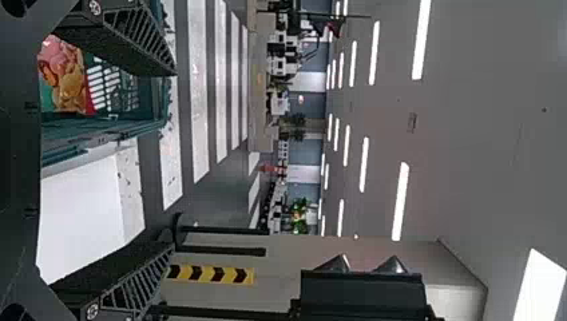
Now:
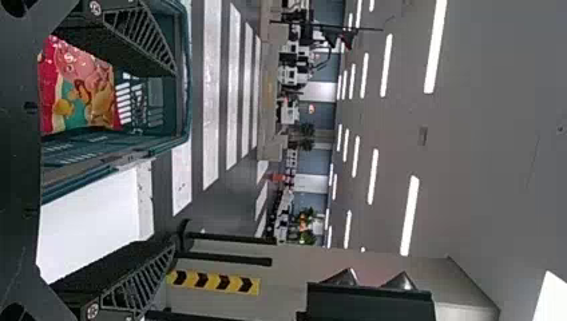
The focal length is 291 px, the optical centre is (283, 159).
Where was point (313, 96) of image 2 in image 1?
[303, 87]
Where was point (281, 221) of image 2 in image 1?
[274, 212]
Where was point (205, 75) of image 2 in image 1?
[191, 67]
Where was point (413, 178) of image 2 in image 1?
[404, 165]
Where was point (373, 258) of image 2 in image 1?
[365, 244]
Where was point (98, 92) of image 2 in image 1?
[65, 75]
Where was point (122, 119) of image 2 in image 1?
[95, 104]
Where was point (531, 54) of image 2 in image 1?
[515, 37]
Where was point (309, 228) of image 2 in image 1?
[303, 218]
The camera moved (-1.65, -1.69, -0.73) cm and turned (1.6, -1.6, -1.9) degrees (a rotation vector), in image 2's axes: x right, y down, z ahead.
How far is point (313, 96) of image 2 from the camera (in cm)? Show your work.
Match in image 1: (303, 87)
Lens distortion: small
Without the rotation = (303, 87) rotated by (-1.6, 1.6, 1.9) degrees = (313, 96)
Shift in x = 313 - 313 = 0 px, too small to triangulate
Estimated depth ≈ 1291.9 cm
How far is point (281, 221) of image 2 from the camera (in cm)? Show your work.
Match in image 1: (274, 212)
Lens distortion: small
Without the rotation = (274, 212) rotated by (-1.6, 1.6, 1.9) degrees = (280, 220)
Shift in x = 280 - 281 = -1 px, too small to triangulate
Estimated depth ≈ 988.9 cm
